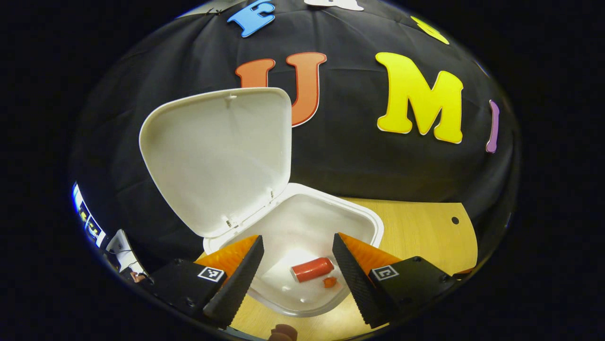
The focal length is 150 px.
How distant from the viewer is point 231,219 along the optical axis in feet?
0.606

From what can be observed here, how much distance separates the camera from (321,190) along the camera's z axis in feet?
1.873

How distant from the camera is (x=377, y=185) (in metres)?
0.483

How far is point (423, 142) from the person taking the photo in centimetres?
33.8

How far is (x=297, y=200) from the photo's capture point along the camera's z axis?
26.2 cm

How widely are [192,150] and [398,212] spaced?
2.101 ft

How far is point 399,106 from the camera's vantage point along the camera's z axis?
0.313 meters

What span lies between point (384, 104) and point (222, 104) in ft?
1.290

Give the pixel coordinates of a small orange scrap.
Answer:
(329, 282)

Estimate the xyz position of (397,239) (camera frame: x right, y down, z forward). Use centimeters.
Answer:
(32.4, 24.6, 38.9)

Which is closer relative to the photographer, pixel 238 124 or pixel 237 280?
pixel 237 280

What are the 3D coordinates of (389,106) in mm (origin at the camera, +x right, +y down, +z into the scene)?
(242, -211, 324)

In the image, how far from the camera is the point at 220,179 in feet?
0.514

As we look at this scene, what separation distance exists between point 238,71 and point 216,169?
0.468 metres

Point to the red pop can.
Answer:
[313,268]

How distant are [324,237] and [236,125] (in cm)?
26.3

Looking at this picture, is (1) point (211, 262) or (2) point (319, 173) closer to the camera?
(1) point (211, 262)

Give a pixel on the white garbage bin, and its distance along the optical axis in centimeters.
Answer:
[367, 218], 19.0 centimeters

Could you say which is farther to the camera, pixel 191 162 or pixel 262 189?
pixel 262 189

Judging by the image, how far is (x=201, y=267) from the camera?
0.200ft
